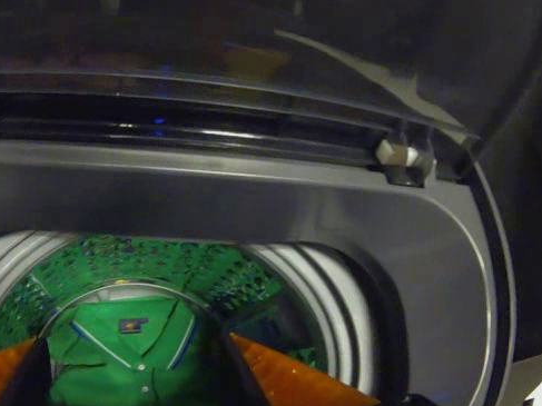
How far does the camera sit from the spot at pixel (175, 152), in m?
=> Approximately 0.160m
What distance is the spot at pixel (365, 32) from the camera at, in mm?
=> Approximately 162mm
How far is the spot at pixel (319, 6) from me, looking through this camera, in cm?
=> Approximately 14.5cm
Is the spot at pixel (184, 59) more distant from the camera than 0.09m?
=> Yes
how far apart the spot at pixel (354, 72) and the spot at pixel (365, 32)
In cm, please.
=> Approximately 2.7cm
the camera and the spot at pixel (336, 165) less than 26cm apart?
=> Yes
